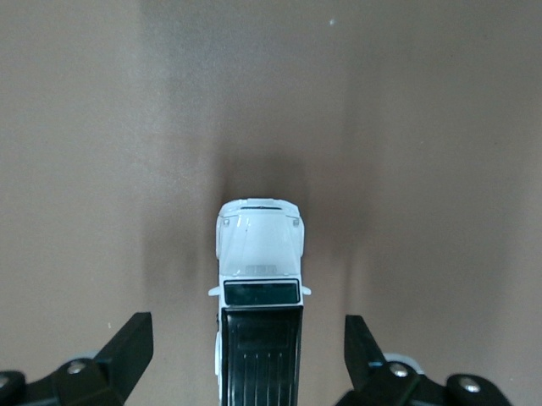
Which of these two is further from the camera: the spot at [348, 342], the spot at [379, 293]?
the spot at [379, 293]
What is the Euclidean distance between the spot at [382, 197] and the spot at [329, 375]? (in centimetres)
13.8 cm
Is the spot at [382, 197] less than 9.5 cm out from the lens? Return a boolean.
false
